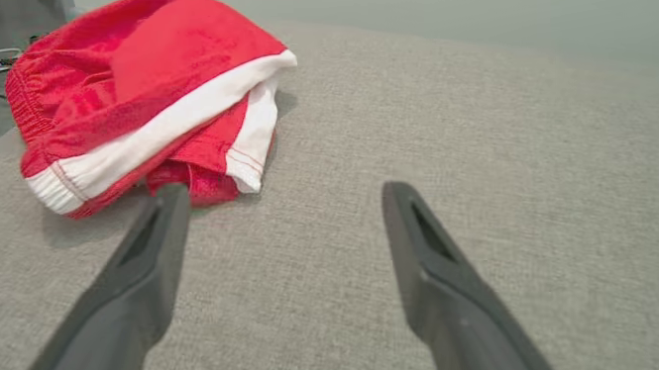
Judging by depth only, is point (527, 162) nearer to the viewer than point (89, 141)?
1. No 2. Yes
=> 1
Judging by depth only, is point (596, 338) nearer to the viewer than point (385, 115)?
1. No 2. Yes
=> 2
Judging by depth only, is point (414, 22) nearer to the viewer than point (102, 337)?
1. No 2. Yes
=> 1
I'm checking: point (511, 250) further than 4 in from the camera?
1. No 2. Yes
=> 2
